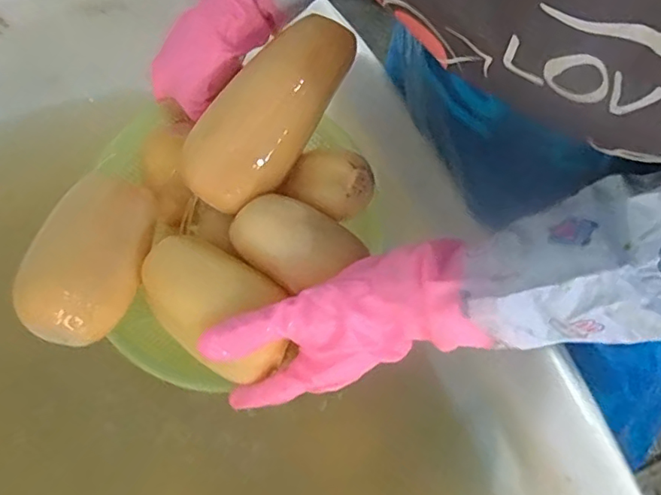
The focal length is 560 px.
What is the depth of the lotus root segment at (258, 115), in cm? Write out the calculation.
Opposite edges: (329, 18), (206, 204)
True size ≈ 18.1 cm
Size in the image = √((329 − 206)² + (204 − 18)²) = 223 px
Depth = focal length × true size / size in the image = 560 × 18.1 / 223 = 45.5 cm
